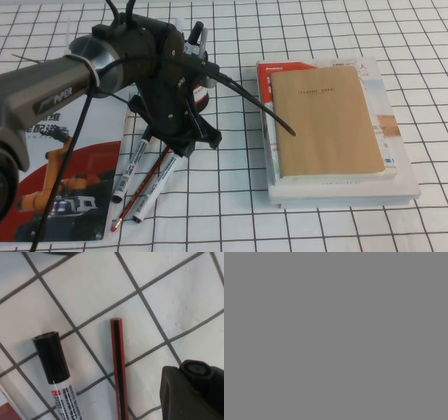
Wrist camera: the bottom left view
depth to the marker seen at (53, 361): 12.9 cm
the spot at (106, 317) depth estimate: 13.6 cm
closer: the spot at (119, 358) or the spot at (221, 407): the spot at (221, 407)
